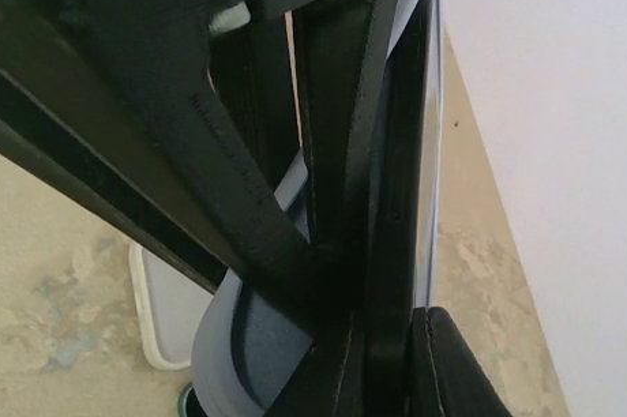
I need to move sideways to line up with the case at (x=255, y=360), and the move is 0.022 meters to the left.
The distance between the camera and the case at (x=255, y=360) comes out to 0.088 meters.
